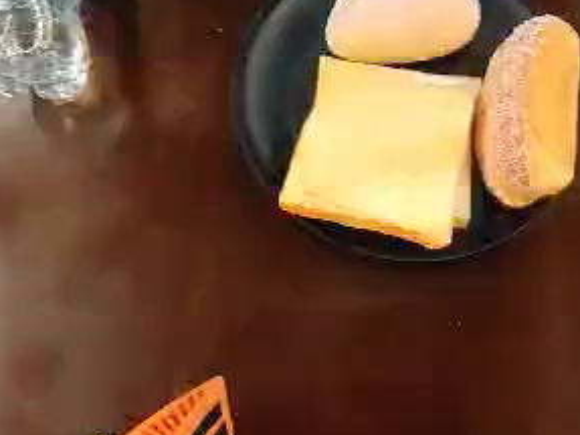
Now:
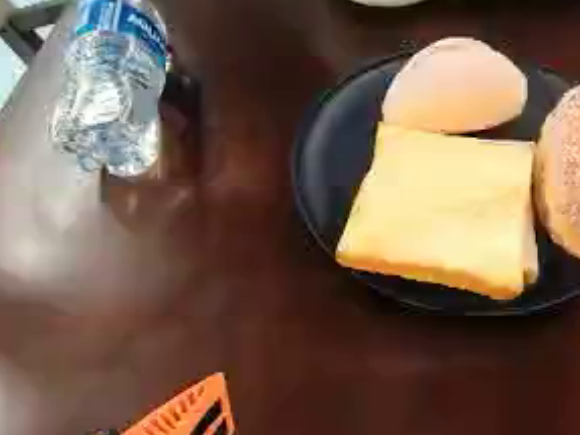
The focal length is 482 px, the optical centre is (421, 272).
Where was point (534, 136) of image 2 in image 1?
[481, 71]
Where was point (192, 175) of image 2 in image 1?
[128, 90]
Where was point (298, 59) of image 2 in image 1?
out of view
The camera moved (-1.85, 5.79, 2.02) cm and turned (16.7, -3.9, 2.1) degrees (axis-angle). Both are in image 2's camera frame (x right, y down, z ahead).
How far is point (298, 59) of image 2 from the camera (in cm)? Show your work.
In image 1: out of view, so can't triangulate
Estimated depth ≈ 42.1 cm
